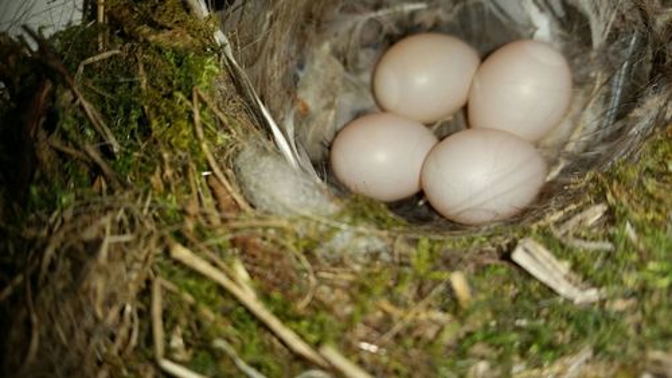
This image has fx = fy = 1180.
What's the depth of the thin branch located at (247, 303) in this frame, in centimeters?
15.1 centimeters
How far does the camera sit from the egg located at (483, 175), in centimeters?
17.4 centimeters
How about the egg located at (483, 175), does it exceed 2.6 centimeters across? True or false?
false
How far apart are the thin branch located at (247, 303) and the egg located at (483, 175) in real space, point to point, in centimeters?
4.4 centimeters
